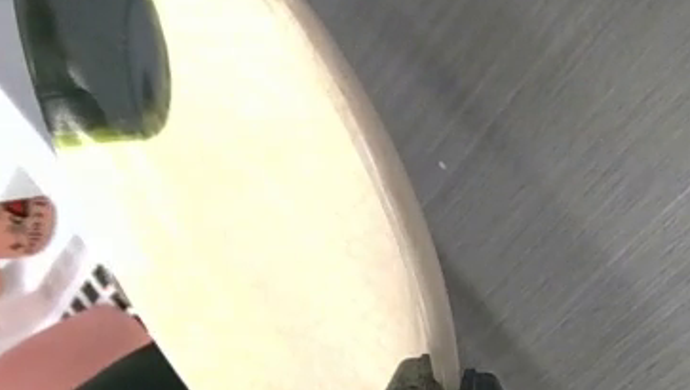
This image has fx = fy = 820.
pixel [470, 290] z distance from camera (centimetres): 41.0
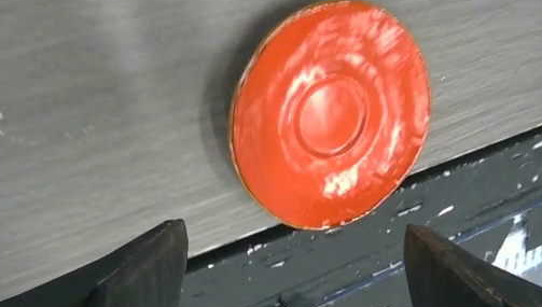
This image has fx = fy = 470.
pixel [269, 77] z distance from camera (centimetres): 21.7
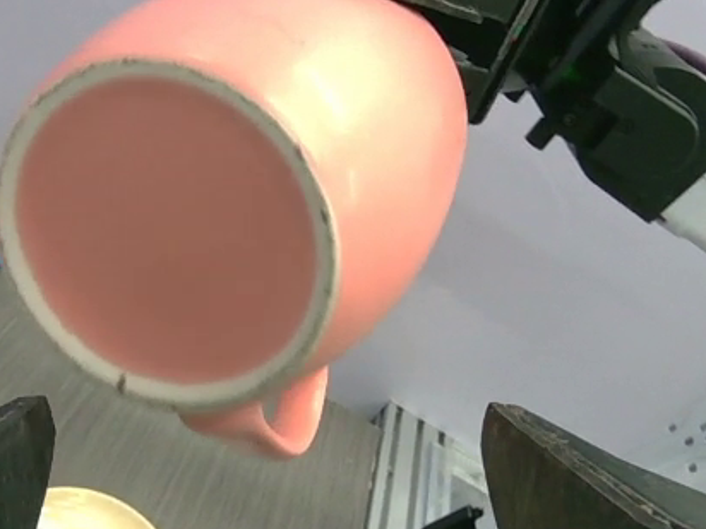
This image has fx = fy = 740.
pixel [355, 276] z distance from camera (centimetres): 11.8
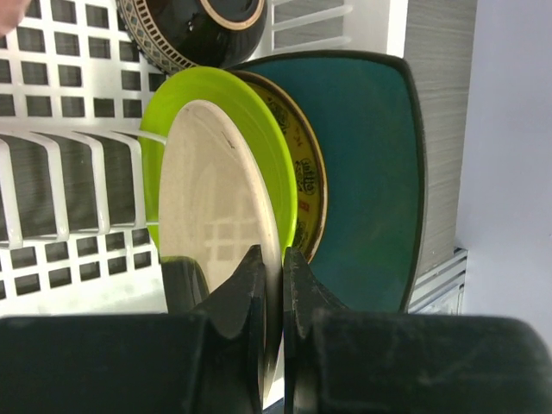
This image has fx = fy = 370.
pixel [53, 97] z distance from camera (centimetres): 24.4
